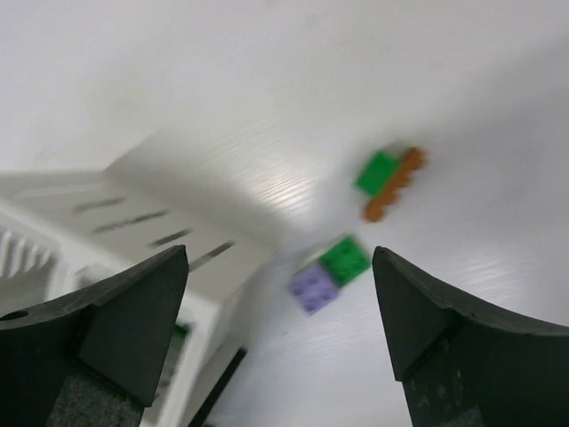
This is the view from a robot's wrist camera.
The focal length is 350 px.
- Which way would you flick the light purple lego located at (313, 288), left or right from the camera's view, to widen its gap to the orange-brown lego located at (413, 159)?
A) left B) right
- A
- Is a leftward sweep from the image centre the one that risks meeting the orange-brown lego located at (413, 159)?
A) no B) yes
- A
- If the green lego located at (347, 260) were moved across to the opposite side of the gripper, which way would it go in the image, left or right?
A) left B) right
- A
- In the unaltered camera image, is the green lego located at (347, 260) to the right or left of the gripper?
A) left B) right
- B
